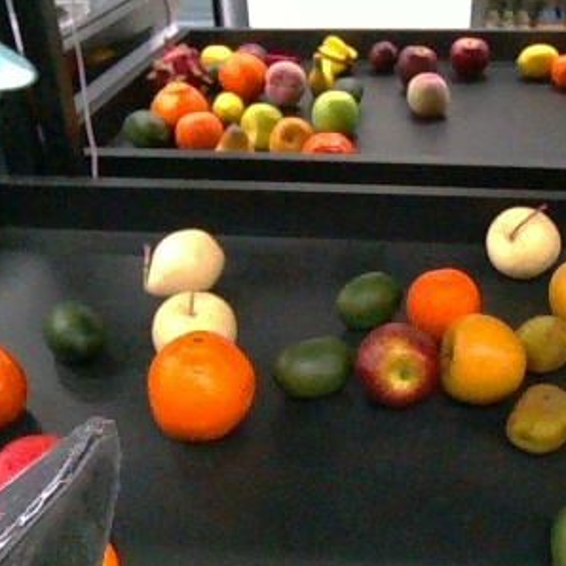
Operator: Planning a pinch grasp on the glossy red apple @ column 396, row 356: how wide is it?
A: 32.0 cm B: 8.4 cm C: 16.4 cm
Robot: B: 8.4 cm
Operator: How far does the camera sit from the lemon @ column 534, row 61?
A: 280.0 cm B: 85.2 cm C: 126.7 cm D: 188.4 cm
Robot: D: 188.4 cm
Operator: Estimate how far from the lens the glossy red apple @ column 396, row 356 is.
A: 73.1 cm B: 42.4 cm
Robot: A: 73.1 cm
